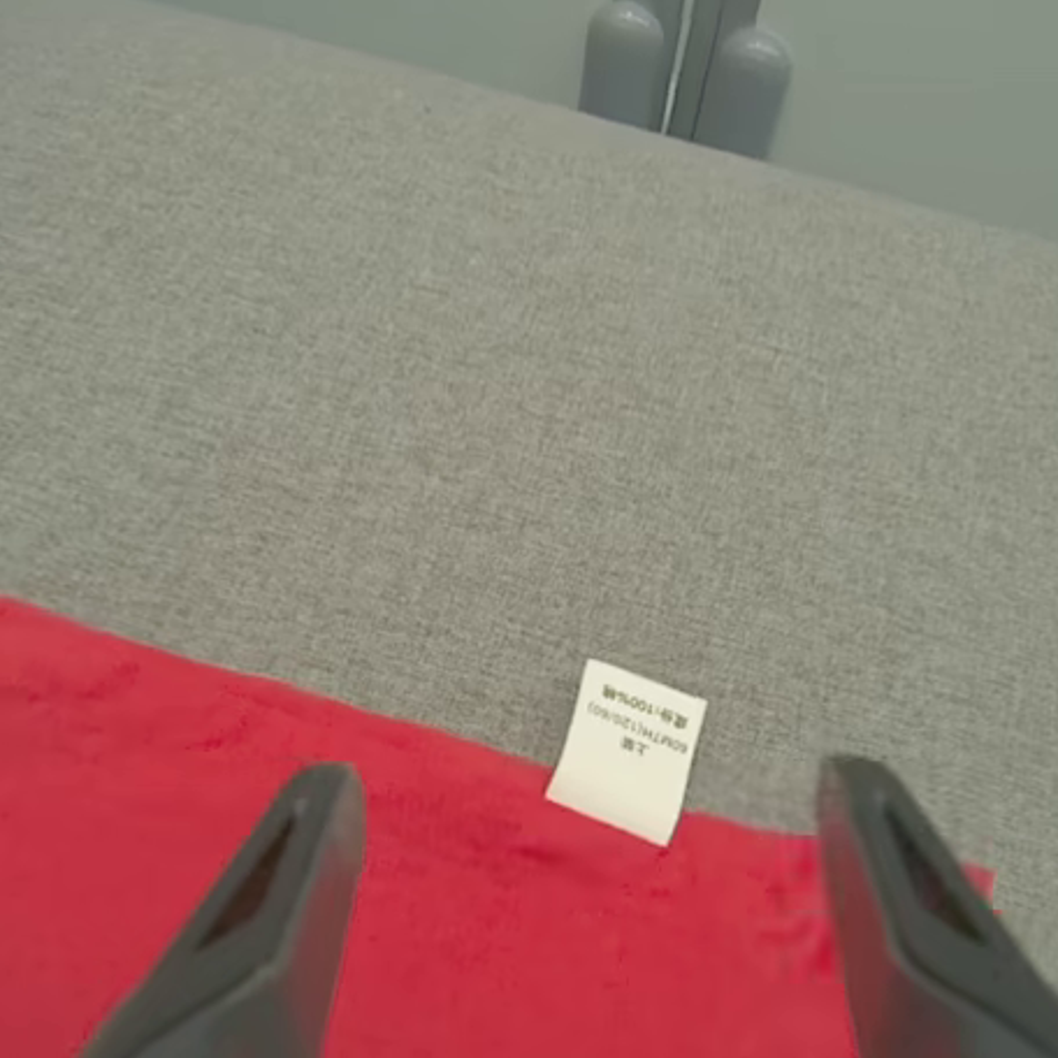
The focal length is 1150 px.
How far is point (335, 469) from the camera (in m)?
0.258
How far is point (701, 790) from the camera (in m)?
0.232
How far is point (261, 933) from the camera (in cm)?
8.6
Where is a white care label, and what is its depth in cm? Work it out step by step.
Pixel: (634, 732)
Edges: (608, 820), (650, 682)
Size in pixels = √((650 - 608)² + (820 - 682)²) = 144 px
Real size ≈ 2.9 cm
Depth = focal length · real size / size in pixels = 1150 · 2.9 / 144 = 23.2 cm
